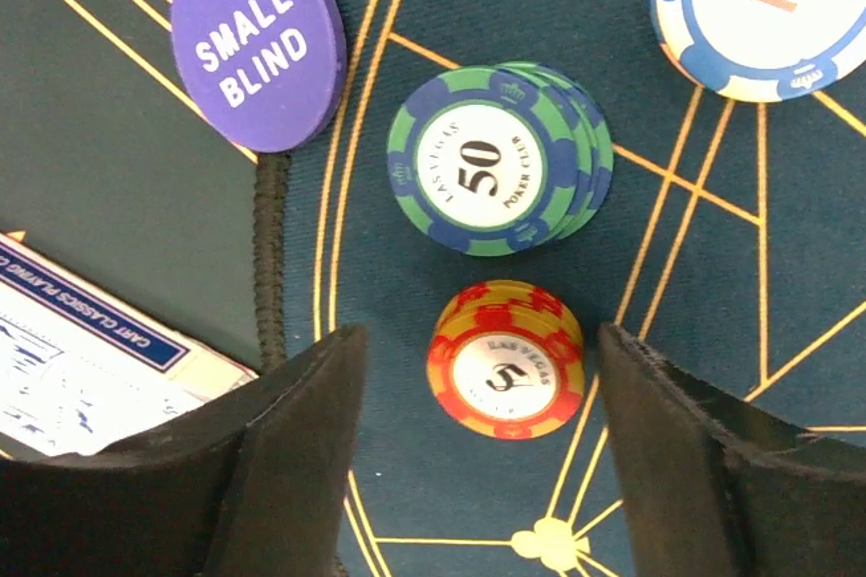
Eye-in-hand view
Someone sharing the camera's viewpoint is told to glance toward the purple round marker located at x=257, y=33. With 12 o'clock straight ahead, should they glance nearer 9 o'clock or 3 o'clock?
9 o'clock.

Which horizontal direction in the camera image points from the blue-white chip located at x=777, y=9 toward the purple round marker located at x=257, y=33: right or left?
Left.

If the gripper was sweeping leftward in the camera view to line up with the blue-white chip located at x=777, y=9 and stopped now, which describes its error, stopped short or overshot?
Overshot.

